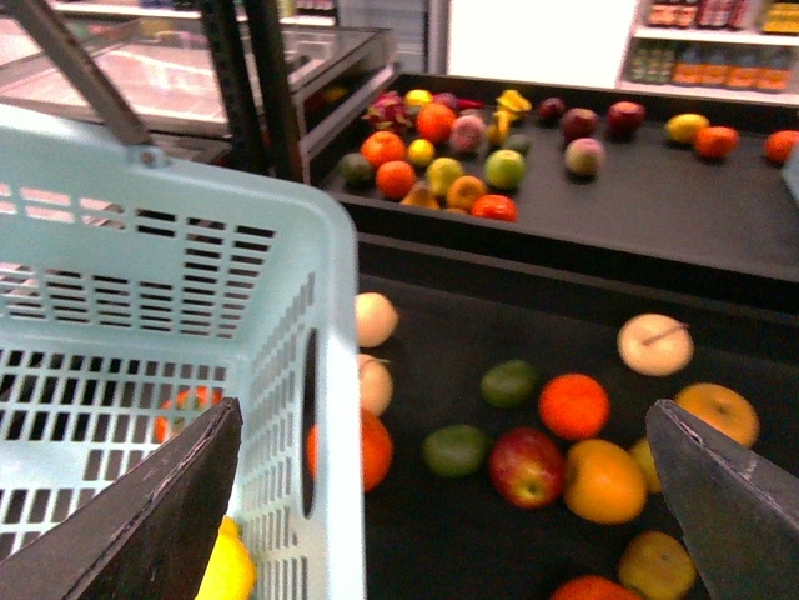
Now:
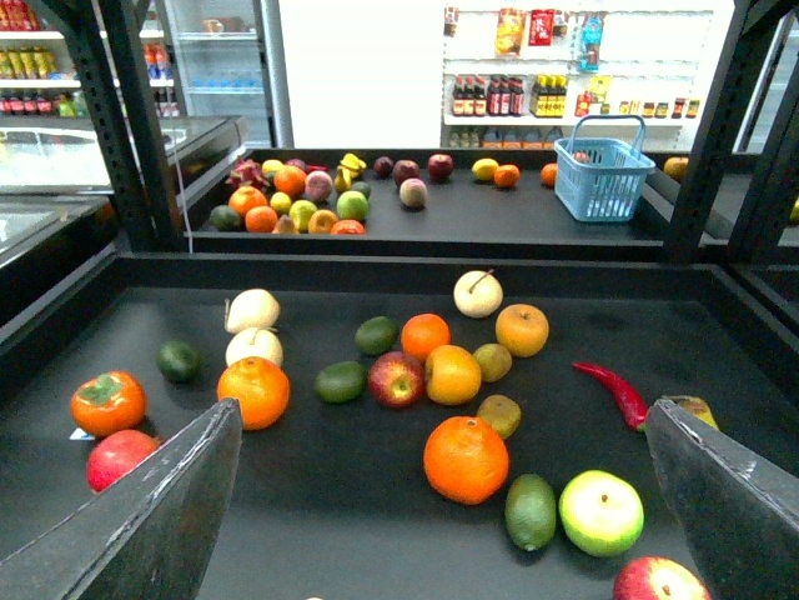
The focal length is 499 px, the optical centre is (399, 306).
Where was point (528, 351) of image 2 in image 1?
hidden
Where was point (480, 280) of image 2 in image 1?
[662, 335]
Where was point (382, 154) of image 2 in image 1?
[552, 93]
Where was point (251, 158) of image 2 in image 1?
[395, 87]
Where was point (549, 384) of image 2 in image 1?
hidden
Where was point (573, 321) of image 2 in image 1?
[788, 408]
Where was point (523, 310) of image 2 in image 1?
[720, 397]
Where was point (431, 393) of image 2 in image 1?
[570, 502]
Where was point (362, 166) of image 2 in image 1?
[525, 108]
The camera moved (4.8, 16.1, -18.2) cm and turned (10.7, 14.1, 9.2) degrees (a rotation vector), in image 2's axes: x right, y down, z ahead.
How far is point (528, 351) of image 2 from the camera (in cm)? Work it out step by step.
Same point in image 1: hidden, so can't triangulate
Depth by eye ≈ 79.2 cm
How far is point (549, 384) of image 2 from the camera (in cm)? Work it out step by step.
Same point in image 1: hidden, so can't triangulate
Depth by eye ≈ 75.2 cm
